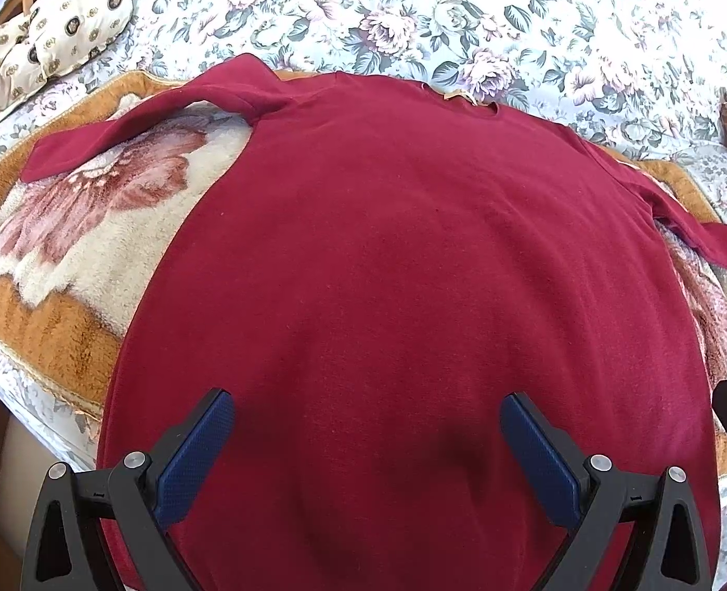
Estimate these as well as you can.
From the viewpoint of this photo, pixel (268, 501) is 4 inches away.
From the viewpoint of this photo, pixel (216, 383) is 4 inches away.
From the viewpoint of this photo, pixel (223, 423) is 4 inches away.
